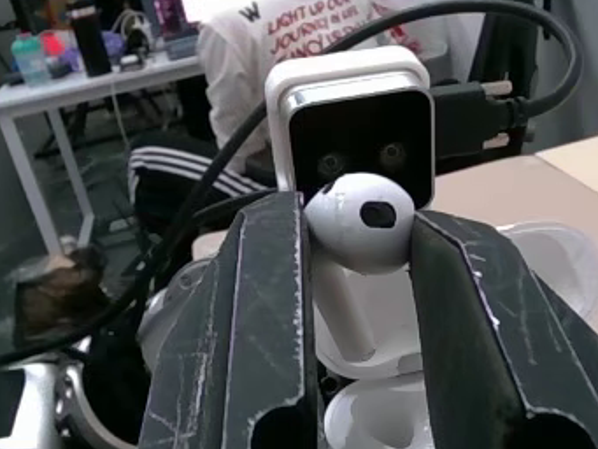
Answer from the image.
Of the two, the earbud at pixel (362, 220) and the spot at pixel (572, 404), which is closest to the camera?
The spot at pixel (572, 404).
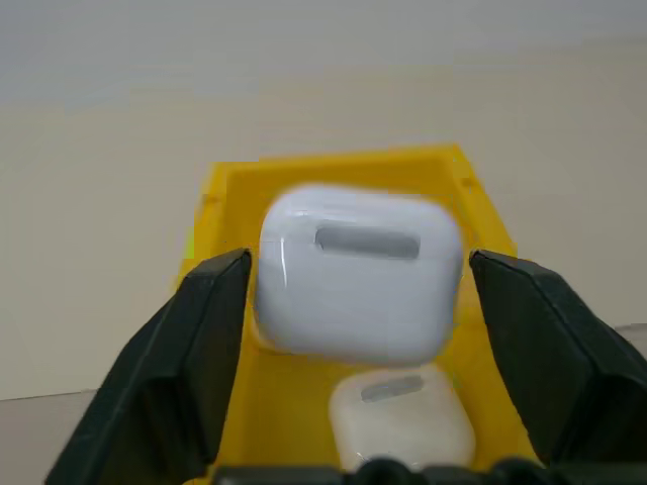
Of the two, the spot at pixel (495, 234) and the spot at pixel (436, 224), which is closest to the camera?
The spot at pixel (436, 224).
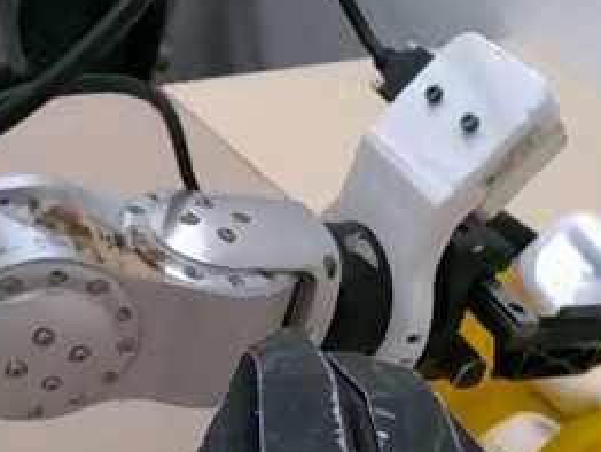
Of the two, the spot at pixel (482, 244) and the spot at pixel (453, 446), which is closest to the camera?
The spot at pixel (453, 446).
